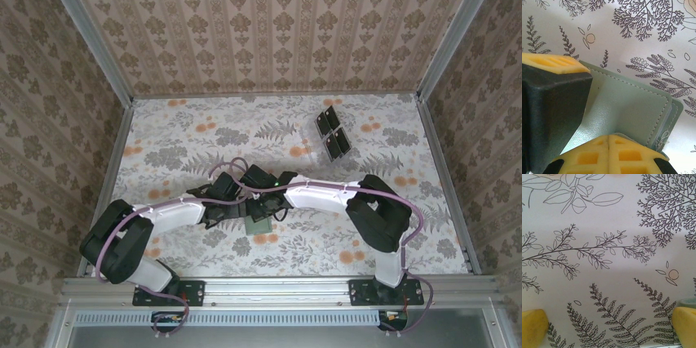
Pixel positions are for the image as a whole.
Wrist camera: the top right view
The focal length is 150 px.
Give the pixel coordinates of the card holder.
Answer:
[634, 105]

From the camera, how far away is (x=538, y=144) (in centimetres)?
5.9

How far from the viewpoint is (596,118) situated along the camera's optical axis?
4.06 inches

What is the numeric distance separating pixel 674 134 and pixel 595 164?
0.076 metres

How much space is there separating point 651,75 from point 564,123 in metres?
0.072

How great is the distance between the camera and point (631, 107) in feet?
0.317

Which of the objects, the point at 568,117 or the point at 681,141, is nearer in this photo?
the point at 568,117

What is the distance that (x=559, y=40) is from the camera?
0.118 m

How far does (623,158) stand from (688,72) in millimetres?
74

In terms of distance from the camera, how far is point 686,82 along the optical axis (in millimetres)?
104

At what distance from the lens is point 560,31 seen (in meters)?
0.117

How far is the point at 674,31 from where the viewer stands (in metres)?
0.101

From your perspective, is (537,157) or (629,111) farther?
(629,111)

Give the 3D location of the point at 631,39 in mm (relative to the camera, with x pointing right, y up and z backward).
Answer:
(17, 35, -108)

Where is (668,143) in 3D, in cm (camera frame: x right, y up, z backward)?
(4.6, -4.4, -11.3)

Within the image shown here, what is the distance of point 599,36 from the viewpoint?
0.112m

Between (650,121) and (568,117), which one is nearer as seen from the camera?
(568,117)

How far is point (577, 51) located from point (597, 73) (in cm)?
3.0
